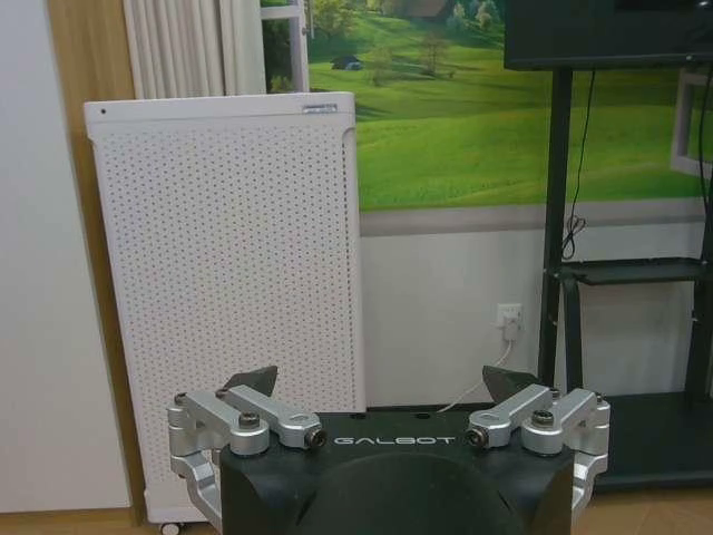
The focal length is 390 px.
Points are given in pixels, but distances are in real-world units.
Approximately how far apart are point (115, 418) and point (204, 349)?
0.25 m

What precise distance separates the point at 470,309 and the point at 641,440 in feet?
1.81

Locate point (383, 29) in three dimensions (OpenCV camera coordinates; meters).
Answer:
(0.101, -0.654, 1.049)

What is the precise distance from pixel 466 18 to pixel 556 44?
284mm

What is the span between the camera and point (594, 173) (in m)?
1.12

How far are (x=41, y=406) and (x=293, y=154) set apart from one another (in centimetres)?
71.9

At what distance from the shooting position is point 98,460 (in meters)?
0.81

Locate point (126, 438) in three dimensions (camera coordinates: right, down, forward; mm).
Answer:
(-475, 363, 832)

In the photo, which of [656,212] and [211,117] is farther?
[656,212]

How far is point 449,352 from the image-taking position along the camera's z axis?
4.027 feet

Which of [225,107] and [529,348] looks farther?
[529,348]

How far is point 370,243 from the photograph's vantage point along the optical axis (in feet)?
3.81

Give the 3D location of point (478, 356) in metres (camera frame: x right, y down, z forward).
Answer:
(0.416, 0.271, 1.229)

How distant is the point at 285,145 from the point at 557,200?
75.7 cm

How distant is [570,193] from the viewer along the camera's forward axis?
44.42 inches

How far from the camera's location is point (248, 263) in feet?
2.41

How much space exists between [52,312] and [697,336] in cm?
164.9

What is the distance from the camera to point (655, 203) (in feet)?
3.72

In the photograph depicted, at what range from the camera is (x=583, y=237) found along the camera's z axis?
115.8 centimetres

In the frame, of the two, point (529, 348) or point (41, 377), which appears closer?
point (41, 377)

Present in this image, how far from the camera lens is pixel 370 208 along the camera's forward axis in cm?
114.3
